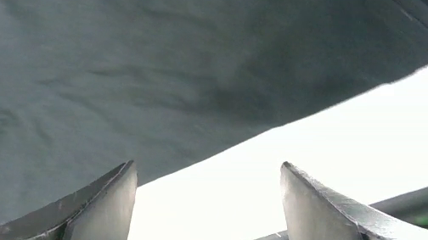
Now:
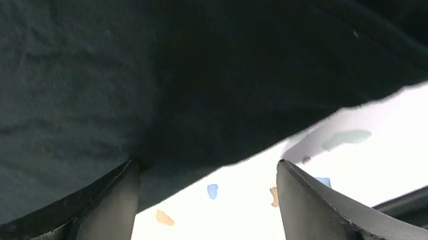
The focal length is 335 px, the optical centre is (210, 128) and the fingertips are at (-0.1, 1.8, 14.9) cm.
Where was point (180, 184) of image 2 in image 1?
[234, 140]
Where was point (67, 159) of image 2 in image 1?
[144, 107]
